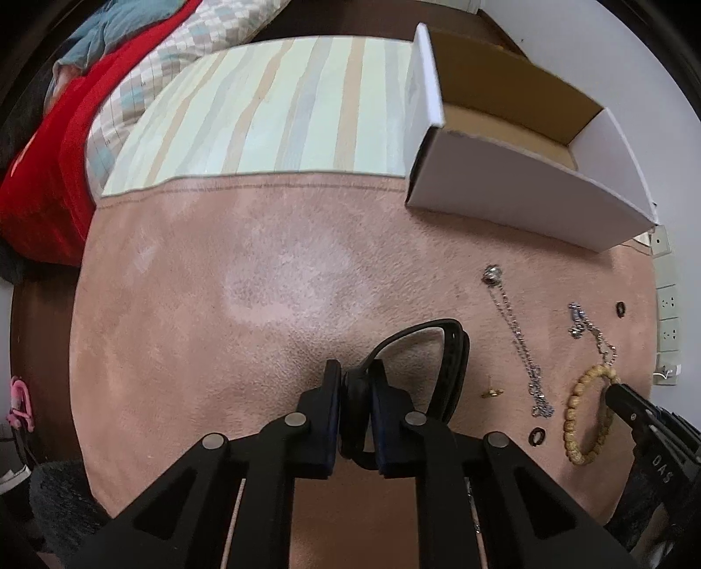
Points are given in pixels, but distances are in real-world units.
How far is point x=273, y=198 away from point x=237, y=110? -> 10.6 cm
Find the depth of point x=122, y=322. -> 13.8 cm
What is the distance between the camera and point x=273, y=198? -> 15.4 cm
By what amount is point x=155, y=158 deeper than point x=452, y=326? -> 3.7 cm
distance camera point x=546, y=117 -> 15.1 cm
